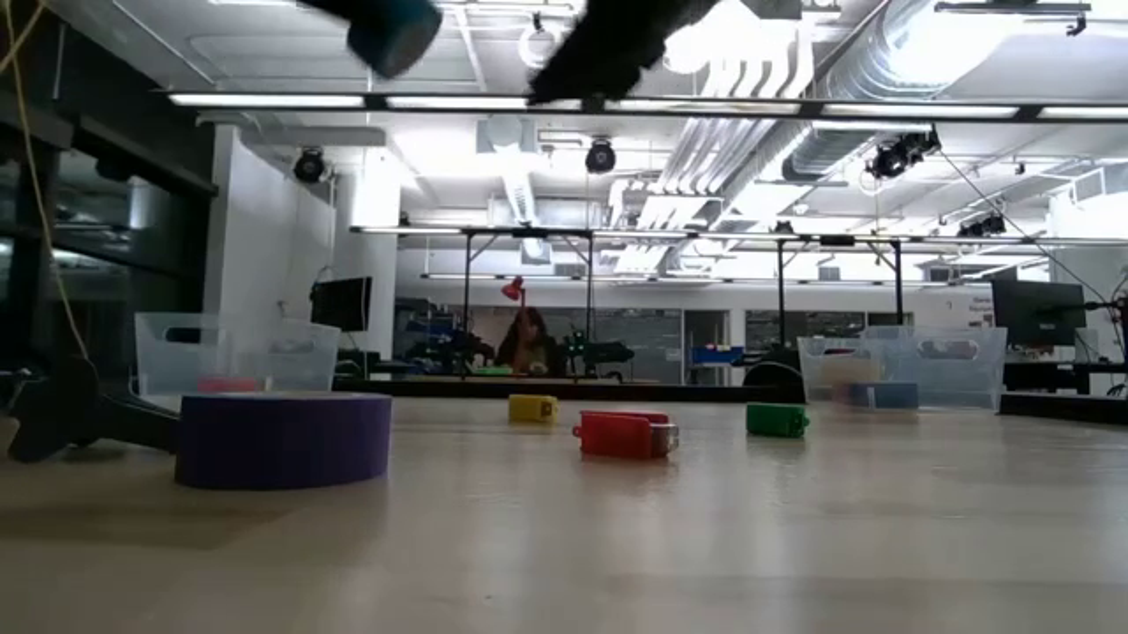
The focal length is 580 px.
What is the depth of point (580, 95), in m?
0.411
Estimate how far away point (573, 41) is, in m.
0.360
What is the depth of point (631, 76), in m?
0.453
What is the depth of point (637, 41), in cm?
35.7
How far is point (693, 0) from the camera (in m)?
0.311
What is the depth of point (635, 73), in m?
0.452
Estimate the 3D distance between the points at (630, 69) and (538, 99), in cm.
9.4
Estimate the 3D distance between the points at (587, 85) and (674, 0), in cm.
7.8
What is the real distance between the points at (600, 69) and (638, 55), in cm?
2.5
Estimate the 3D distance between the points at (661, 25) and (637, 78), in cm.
9.0
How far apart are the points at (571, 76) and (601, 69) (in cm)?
1.9
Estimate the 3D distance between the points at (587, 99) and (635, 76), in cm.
6.3
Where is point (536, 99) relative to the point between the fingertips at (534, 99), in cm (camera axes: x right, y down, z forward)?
0.0, -0.6, 1.6
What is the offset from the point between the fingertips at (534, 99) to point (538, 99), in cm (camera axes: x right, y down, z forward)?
0.2, -0.6, 1.6
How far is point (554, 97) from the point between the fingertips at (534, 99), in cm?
2.4
